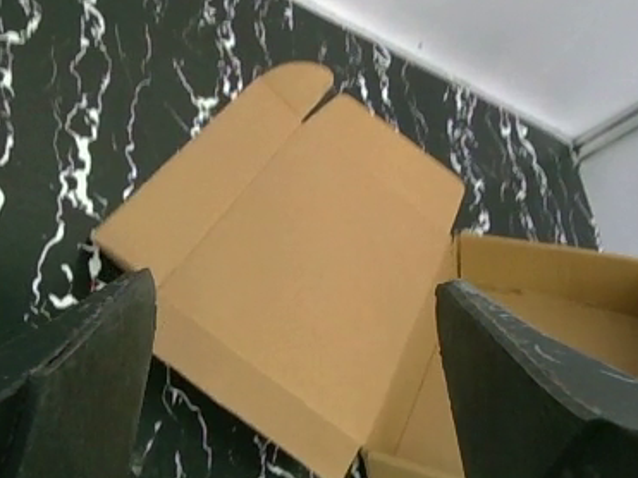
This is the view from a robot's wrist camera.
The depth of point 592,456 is 7.4 cm.
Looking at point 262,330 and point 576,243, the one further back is point 576,243.
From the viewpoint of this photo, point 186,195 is 47.3 cm away.
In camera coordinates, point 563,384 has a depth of 8.7 cm.
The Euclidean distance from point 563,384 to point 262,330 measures 37.2 cm.
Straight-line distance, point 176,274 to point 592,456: 38.4 cm.
